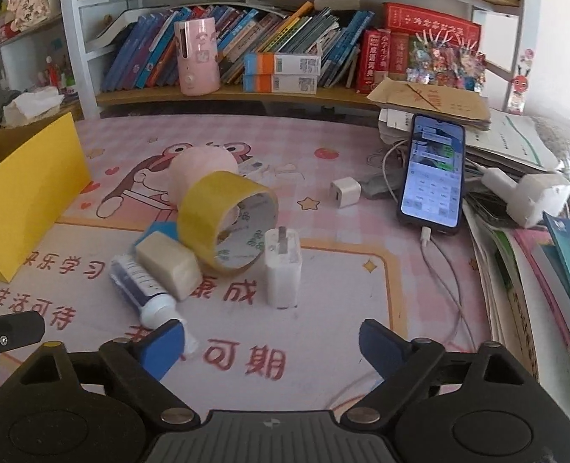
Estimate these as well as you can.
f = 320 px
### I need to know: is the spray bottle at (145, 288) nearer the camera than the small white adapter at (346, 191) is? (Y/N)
Y

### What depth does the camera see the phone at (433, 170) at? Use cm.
34.9 cm

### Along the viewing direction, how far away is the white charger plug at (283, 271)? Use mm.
235 mm

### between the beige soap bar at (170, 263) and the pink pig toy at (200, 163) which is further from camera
The pink pig toy

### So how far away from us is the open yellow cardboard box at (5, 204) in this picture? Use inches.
10.0 in

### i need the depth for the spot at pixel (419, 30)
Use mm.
522 mm

